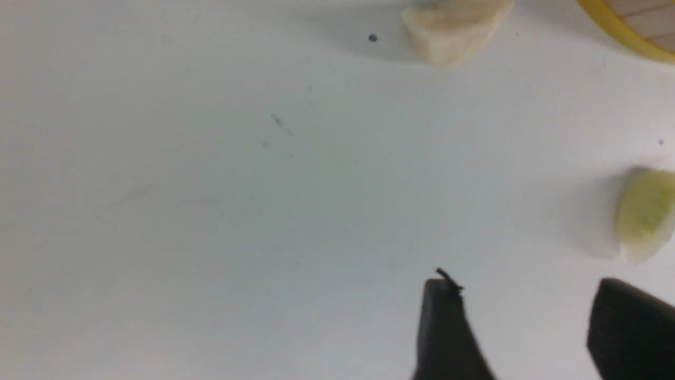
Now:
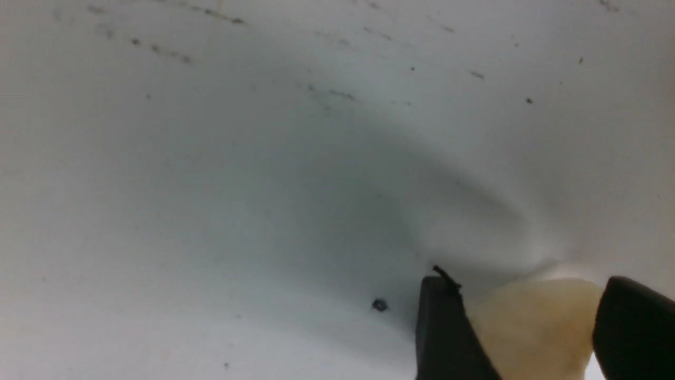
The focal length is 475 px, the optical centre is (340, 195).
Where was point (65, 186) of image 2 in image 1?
[214, 40]
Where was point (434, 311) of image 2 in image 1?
on the gripper
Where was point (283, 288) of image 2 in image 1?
[321, 62]
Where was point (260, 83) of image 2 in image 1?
out of view
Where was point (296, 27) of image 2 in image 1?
out of view
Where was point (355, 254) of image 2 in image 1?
[349, 35]
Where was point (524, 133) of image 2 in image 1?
out of view
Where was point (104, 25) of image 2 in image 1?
out of view
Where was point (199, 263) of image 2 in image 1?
[279, 60]
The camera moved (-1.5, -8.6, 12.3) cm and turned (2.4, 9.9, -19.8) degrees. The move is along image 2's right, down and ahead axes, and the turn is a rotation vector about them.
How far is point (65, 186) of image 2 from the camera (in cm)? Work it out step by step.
In image 1: (214, 40)
Lens distortion: small
Without the rotation = (214, 40) rotated by (-2.4, -9.9, 19.8) degrees = (186, 5)
Disparity in y = 5 - 186 = -181 px
Pixels from centre = 5 - 195 = -190 px
Depth = (focal length * move down - pixels from centre * move ahead) / disparity = (475 * (-8.6) - (-190) * 12.3) / (-181) = (-4085 - (-2337)) / (-181) = -1748 / (-181) = 9.7 cm
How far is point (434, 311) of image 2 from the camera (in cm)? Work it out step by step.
In image 1: it moves with the camera, so can't triangulate
Depth ~ 9.9 cm
